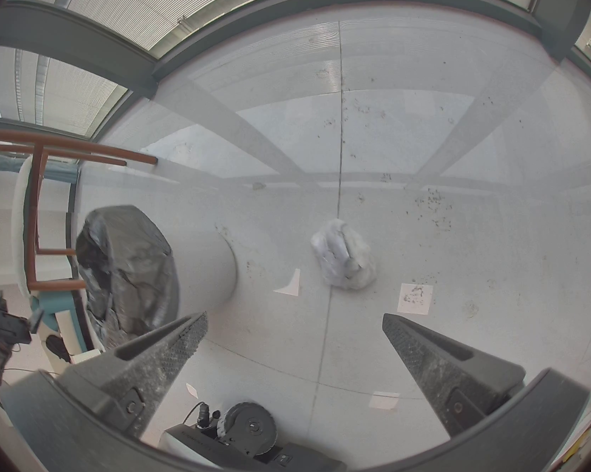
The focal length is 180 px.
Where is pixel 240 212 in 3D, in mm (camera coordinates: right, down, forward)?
(-115, -49, 372)

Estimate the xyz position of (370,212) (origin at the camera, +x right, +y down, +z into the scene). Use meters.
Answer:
(0.121, -0.037, 0.281)

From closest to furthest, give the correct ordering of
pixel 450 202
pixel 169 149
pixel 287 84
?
pixel 450 202 < pixel 287 84 < pixel 169 149

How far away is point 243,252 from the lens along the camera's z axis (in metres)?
0.373

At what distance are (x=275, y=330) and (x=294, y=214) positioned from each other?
23.4 cm

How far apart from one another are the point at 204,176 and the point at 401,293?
0.486m

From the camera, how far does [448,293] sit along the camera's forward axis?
236 mm

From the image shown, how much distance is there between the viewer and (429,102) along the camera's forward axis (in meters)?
0.226

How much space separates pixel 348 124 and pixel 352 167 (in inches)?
3.22

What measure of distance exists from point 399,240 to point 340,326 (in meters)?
0.179

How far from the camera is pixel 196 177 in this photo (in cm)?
42.1

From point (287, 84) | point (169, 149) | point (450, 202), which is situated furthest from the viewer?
point (169, 149)

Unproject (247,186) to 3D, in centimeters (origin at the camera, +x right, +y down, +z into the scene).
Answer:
(-10.0, -10.2, 36.4)

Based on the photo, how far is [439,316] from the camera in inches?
9.50

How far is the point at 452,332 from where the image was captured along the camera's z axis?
0.231m

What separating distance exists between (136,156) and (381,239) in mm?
694

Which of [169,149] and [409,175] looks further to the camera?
[169,149]

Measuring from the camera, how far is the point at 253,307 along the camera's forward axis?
1.208ft

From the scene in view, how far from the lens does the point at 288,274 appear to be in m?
0.337

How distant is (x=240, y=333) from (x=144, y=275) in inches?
10.96

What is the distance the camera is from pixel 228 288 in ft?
1.155

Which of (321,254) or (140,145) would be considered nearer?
(321,254)

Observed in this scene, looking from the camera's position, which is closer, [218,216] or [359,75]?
[359,75]
